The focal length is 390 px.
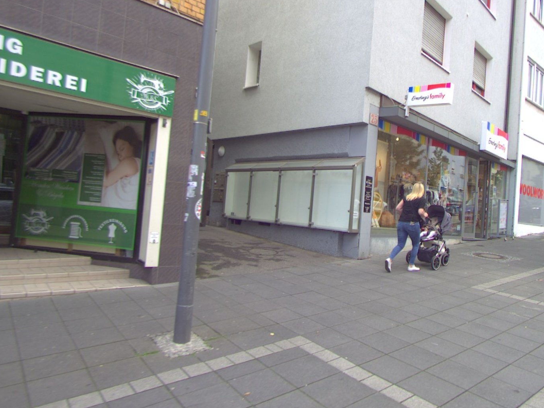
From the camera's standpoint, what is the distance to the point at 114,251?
21.3 feet

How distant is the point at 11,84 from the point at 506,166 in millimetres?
13788

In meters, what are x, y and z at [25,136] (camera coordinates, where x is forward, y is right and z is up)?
(6.82, -3.97, 1.06)

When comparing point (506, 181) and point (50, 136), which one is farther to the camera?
point (506, 181)

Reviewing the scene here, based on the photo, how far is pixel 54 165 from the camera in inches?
263

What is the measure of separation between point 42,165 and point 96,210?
1193mm

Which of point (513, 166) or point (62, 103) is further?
point (513, 166)

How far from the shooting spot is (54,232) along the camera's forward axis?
262 inches

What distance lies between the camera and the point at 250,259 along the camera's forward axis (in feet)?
24.7

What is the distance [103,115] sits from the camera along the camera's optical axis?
254 inches

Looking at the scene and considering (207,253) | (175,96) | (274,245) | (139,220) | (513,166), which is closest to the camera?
(175,96)

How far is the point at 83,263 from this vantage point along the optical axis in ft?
20.8

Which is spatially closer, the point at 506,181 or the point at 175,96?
the point at 175,96

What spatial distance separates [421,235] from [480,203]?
27.0 ft

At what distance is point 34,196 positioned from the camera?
22.2 feet

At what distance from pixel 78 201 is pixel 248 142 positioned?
545 centimetres

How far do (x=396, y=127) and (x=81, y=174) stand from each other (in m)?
6.41

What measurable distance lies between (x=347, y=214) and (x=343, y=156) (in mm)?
1248

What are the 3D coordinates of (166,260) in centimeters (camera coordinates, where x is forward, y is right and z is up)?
(598, -153, -80)

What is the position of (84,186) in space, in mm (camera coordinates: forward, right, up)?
(6528, -2915, 268)

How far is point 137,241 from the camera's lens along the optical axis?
617 centimetres

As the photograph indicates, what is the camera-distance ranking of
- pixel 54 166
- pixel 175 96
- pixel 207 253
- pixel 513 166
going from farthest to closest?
pixel 513 166
pixel 207 253
pixel 54 166
pixel 175 96

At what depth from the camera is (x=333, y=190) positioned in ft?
28.8
